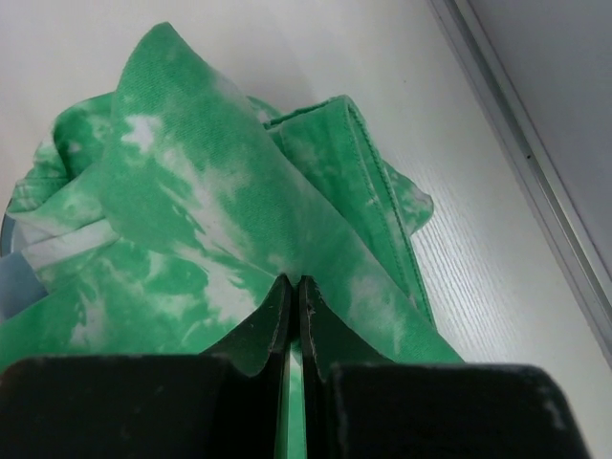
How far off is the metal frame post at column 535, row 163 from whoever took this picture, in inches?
roughly 13.7in
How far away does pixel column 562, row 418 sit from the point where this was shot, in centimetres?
roughly 3.1cm
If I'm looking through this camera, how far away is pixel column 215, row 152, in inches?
roughly 5.2in
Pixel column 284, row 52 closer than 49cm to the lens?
yes
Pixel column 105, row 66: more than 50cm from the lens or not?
no
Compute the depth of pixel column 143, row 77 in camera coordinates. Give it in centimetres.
roughly 12.4cm
